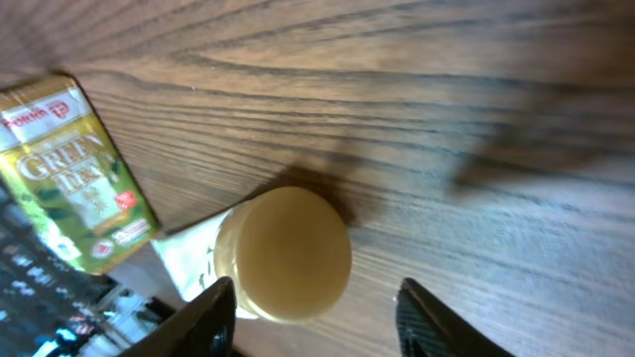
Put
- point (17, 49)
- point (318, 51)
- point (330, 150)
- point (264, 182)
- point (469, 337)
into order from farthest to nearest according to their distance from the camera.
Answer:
point (17, 49), point (264, 182), point (330, 150), point (318, 51), point (469, 337)

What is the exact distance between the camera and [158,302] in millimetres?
505

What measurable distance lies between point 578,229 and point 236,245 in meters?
0.101

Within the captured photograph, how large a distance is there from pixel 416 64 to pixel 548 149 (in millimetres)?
38

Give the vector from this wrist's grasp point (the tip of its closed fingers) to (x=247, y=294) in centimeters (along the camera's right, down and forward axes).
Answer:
(-2.2, 0.3, 1.0)

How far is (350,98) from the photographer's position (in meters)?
0.100

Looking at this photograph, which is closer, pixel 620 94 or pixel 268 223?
pixel 620 94

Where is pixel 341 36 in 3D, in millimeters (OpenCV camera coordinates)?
(8, -39, 89)

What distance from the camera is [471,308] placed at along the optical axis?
12.6cm

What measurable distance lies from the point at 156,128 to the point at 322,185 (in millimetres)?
107

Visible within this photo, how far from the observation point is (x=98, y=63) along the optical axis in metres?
0.170

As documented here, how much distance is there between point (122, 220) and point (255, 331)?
0.526 ft

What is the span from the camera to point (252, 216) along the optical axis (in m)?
0.115

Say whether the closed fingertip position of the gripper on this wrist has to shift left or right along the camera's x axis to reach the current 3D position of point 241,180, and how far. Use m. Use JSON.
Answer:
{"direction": "left", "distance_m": 0.036}

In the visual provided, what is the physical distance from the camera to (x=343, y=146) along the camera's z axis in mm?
112

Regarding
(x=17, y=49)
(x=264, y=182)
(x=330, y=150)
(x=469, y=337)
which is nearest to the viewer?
(x=469, y=337)

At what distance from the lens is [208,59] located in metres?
0.123

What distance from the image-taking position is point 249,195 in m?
0.166

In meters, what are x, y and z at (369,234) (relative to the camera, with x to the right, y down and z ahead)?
(0.023, 0.024, 0.133)

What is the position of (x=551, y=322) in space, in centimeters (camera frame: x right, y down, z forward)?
(8.1, 5.0, 10.9)

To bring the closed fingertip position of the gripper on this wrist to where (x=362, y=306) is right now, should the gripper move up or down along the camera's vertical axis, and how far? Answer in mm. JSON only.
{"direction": "down", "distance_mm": 34}

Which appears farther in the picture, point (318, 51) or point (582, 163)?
point (318, 51)

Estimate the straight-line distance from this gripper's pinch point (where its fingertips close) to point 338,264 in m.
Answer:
0.027

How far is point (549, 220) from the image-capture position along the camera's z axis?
0.088 meters

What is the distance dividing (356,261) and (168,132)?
119 mm

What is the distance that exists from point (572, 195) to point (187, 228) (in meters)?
0.229
